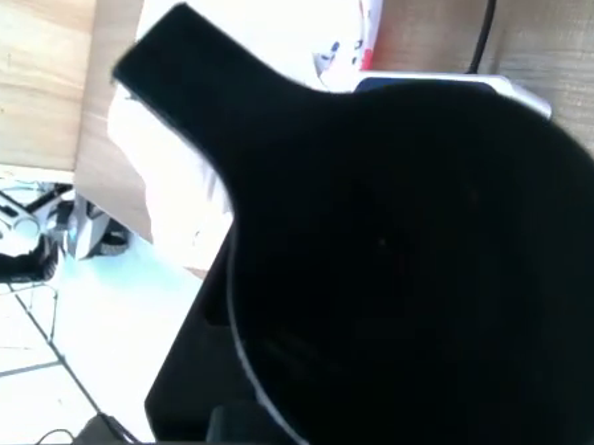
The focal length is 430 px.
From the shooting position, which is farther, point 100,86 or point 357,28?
point 100,86

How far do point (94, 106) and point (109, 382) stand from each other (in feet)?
6.401

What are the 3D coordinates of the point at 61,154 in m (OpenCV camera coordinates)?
(-0.391, -0.114, 0.725)

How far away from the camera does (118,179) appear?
0.625 metres

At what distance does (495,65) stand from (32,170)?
0.710m

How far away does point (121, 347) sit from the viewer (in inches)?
86.05

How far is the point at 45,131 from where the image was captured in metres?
0.699

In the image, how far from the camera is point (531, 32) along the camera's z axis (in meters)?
0.248

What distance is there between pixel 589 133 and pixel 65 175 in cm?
75.3

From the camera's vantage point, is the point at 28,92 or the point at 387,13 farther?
the point at 28,92

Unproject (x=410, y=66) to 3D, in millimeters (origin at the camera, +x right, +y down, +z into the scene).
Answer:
(80, -110, 302)

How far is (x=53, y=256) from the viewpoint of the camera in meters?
3.050

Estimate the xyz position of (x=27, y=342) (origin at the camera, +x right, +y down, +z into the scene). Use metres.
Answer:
(-1.693, 0.754, 2.752)

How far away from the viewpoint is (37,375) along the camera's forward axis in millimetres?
2509

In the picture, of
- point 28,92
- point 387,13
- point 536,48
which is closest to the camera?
point 536,48

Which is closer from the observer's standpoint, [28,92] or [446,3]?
[446,3]

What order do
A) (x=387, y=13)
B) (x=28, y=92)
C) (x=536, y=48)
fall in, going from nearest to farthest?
(x=536, y=48), (x=387, y=13), (x=28, y=92)

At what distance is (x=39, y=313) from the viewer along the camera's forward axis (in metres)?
2.915

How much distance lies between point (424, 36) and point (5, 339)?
10.550ft

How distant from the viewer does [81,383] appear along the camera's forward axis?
2.460 m

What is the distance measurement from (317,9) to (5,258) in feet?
10.837

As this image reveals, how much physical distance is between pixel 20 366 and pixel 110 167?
8.375ft

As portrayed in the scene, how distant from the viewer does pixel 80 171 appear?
732 mm
